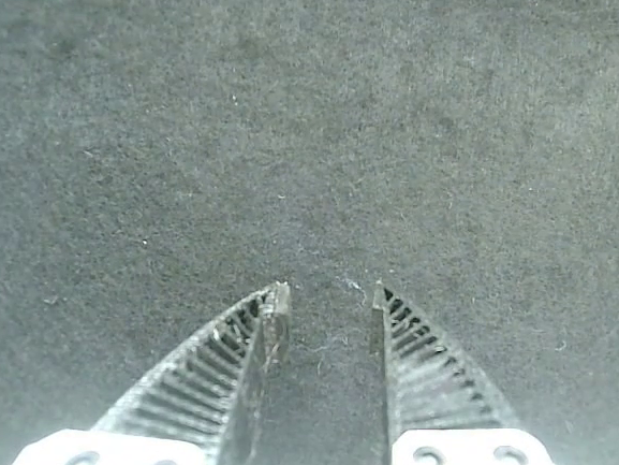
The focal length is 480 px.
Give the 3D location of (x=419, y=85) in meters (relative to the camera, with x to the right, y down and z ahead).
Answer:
(0.043, -0.057, 0.186)

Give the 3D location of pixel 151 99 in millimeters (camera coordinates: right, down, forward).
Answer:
(-58, -49, 181)

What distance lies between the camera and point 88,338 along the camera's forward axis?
6.42 inches

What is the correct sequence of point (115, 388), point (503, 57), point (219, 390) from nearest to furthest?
1. point (219, 390)
2. point (115, 388)
3. point (503, 57)

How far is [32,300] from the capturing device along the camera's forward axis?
165 millimetres

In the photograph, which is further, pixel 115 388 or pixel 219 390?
pixel 115 388

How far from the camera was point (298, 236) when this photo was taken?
173 millimetres

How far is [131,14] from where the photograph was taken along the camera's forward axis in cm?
18.7

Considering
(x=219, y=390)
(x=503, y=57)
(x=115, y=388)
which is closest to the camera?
(x=219, y=390)

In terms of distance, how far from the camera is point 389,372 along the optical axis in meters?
0.10

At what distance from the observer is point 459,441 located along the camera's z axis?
0.258ft

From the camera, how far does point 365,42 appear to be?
0.19m

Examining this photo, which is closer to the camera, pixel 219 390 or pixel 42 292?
pixel 219 390

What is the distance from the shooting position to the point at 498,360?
167 mm

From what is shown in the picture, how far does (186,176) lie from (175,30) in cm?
5.8

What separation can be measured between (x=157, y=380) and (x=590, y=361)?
0.15 meters

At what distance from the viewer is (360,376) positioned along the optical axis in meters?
0.17

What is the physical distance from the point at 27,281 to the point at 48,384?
0.04m

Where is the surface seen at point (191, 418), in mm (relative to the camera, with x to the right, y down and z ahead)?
(-21, 34, 89)

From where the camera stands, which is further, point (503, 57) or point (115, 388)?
point (503, 57)

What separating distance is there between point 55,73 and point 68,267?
73mm

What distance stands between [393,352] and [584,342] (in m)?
0.10

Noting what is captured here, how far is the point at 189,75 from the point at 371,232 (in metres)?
0.09
